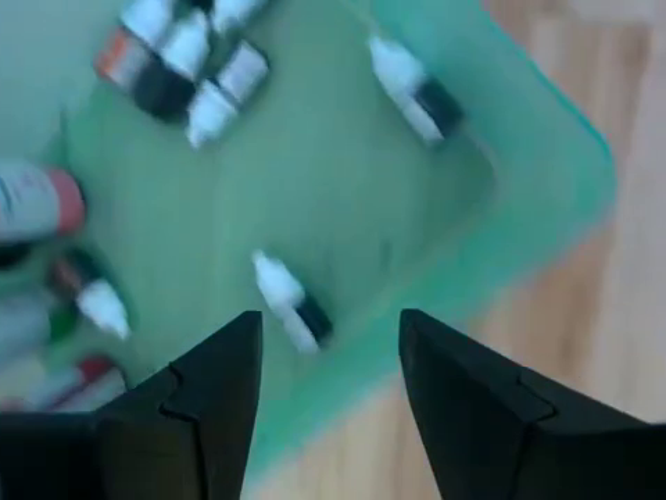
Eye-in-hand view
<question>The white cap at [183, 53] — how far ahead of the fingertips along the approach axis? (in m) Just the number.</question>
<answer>0.110</answer>
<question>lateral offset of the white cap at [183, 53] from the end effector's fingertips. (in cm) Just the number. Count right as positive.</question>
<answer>-5.7</answer>
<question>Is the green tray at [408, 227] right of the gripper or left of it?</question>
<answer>right</answer>
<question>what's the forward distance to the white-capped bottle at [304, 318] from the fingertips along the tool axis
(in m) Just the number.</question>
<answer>0.077</answer>
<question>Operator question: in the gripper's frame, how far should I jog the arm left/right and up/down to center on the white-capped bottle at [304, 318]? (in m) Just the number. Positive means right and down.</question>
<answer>(-0.005, 0.037)</answer>
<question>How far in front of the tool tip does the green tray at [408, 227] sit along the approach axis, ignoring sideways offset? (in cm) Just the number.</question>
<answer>9.7</answer>
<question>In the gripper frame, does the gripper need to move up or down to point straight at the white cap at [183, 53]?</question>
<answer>up</answer>
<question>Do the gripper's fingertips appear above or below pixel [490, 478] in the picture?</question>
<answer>above</answer>
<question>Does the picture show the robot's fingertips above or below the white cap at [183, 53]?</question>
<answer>below</answer>
